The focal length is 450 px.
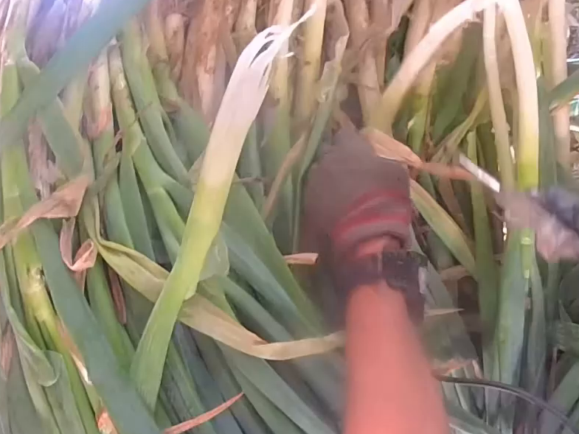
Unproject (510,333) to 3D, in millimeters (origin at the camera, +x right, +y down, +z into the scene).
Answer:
(218, 117, 400)

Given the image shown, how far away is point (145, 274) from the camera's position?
321 mm

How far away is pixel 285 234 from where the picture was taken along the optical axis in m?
0.45

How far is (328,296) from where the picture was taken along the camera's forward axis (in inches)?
18.06

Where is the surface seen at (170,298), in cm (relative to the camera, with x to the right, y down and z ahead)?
(-8.7, 5.2, 30.9)

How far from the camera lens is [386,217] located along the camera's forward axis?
357 millimetres

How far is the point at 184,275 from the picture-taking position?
30.8 cm

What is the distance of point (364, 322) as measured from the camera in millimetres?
327

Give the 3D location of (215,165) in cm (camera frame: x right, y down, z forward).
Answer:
(-5.1, -3.4, 29.9)

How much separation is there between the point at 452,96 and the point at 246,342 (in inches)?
14.52

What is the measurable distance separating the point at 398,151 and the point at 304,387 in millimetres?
238

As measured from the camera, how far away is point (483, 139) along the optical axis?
498 mm

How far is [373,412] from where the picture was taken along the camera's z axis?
0.28m

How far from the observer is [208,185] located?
30.1 cm

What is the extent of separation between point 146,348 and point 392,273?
195 mm

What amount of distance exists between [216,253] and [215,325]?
0.170ft
